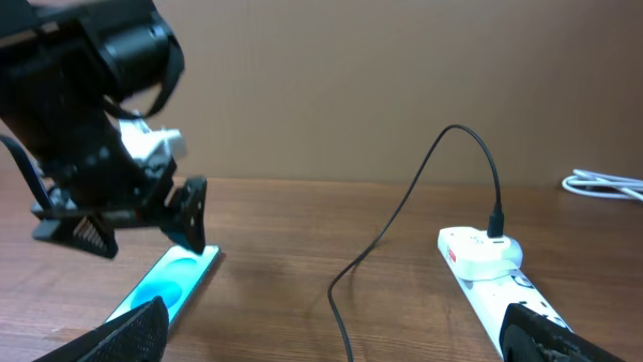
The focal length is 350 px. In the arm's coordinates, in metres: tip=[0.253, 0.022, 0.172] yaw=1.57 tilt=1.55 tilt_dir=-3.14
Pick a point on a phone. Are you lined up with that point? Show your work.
Phone: at (172, 280)
Where the gripper would land, going straight down: below the image
Offset right in the image ≈ -0.186 m
Offset up in the image ≈ 0.236 m
Image right, in the arm's axes = (cos(yaw), sin(yaw)) = (cos(1.57), sin(1.57)) = (0.001, 1.000)
Image up, in the arm's axes = (-sin(yaw), cos(yaw)) = (-1.000, 0.001)
Move = offset right · image right + offset up · image up = -0.186 · (0.001, 1.000) + 0.236 · (-1.000, 0.001) = (-0.236, -0.186) m
Goal = tip + move = (0.253, 0.022) + (-0.236, -0.186) = (0.017, -0.164) m
Distance to move = √((-0.236)² + (-0.186)²) = 0.300 m
Lined up (within 0.02 m)? 0.300 ≥ 0.02, so no
